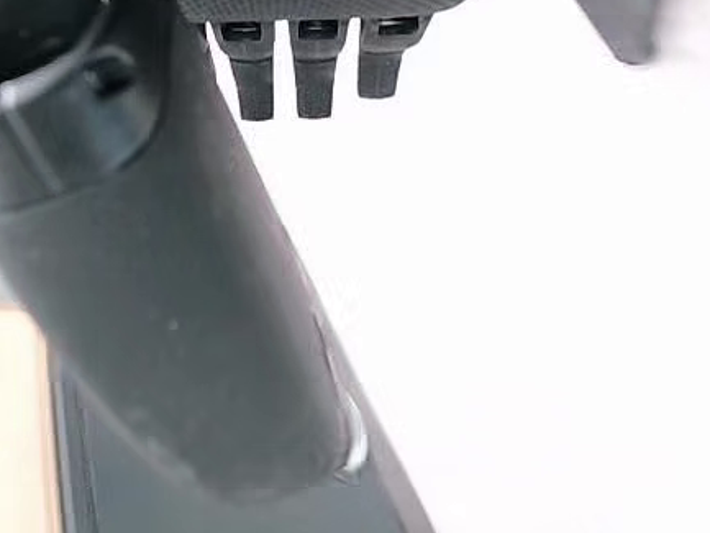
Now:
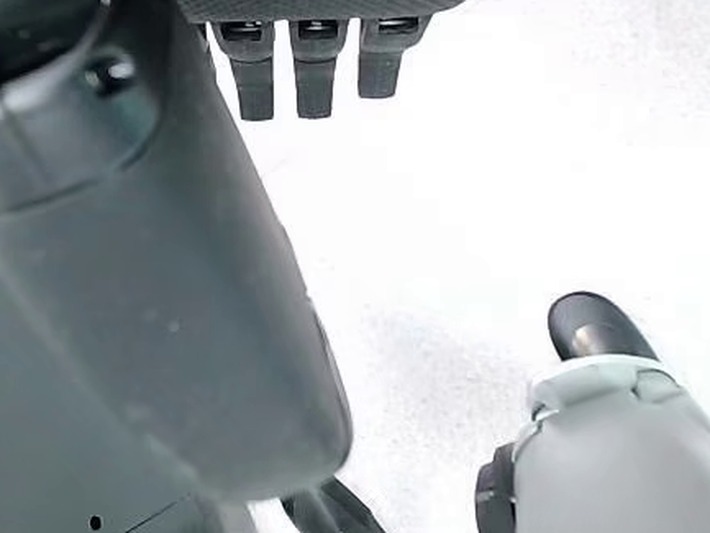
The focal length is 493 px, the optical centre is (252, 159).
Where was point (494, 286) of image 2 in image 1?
out of view
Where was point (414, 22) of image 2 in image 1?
on the gripper
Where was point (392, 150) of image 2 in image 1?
[659, 251]
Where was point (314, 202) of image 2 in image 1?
[559, 310]
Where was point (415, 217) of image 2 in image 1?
[705, 333]
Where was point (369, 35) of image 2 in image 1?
on the gripper
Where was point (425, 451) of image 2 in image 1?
out of view
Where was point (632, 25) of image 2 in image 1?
out of view
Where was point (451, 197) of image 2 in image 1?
out of view
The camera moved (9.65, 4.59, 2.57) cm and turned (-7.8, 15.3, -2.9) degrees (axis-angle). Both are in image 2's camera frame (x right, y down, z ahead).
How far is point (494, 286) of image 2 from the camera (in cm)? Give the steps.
In image 1: out of view, so can't triangulate
Estimated depth ≈ 48.7 cm
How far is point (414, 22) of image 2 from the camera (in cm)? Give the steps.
In image 1: it moves with the camera, so can't triangulate
Estimated depth ≈ 11.8 cm
